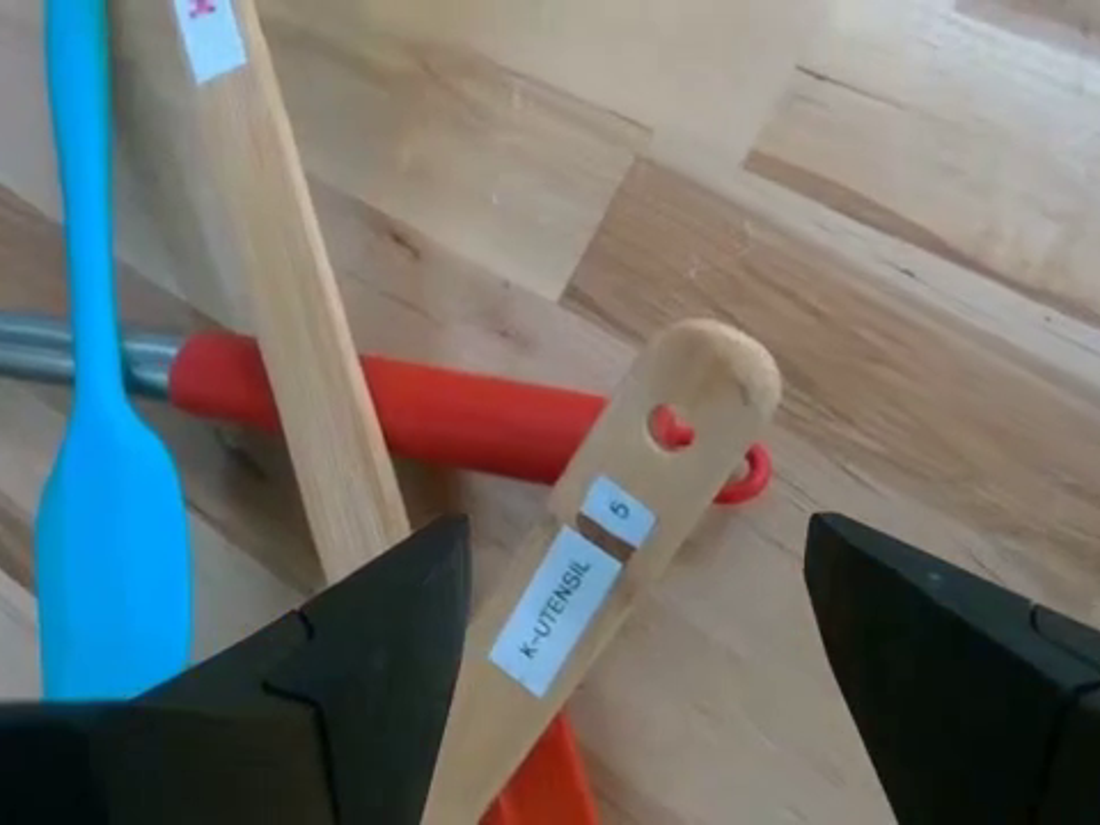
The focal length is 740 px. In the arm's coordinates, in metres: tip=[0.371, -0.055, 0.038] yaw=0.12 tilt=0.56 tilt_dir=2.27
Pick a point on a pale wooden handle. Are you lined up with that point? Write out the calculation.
Pale wooden handle: pixel (706, 374)
Spot straight below the gripper: (672, 533)
Gap right in the picture ≈ 0.006 m
Gap up in the picture ≈ 0.025 m
Picture right, in the arm's axes = (cos(yaw), sin(yaw)) = (cos(0.12), sin(0.12)) = (0.993, 0.120)
Picture up, in the arm's axes = (-sin(yaw), cos(yaw)) = (-0.120, 0.993)
Move = gap right * picture right + gap up * picture up = 0.006 * (0.993, 0.120) + 0.025 * (-0.120, 0.993) = (0.003, 0.026) m
Goal = tip + move = (0.371, -0.055) + (0.003, 0.026) = (0.374, -0.029) m
Length of the move = sqrt(0.003^2 + 0.026^2) = 0.026 m
Lined up (within 0.02 m)? 0.026 >= 0.02, so no
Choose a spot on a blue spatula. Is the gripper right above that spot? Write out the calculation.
Blue spatula: pixel (111, 519)
Spot straight below the gripper: (672, 533)
Gap right in the picture ≈ -0.116 m
Gap up in the picture ≈ 0.000 m
Picture right, in the arm's axes = (cos(yaw), sin(yaw)) = (cos(0.12), sin(0.12)) = (0.993, 0.120)
Picture up, in the arm's axes = (-sin(yaw), cos(yaw)) = (-0.120, 0.993)
Move = gap right * picture right + gap up * picture up = -0.116 * (0.993, 0.120) + 0.000 * (-0.120, 0.993) = (-0.115, -0.014) m
Goal = tip + move = (0.371, -0.055) + (-0.115, -0.014) = (0.256, -0.069) m
Length of the move = sqrt((-0.115)^2 + (-0.014)^2) = 0.116 m
Lined up (within 0.02 m)? 0.116 >= 0.02, so no
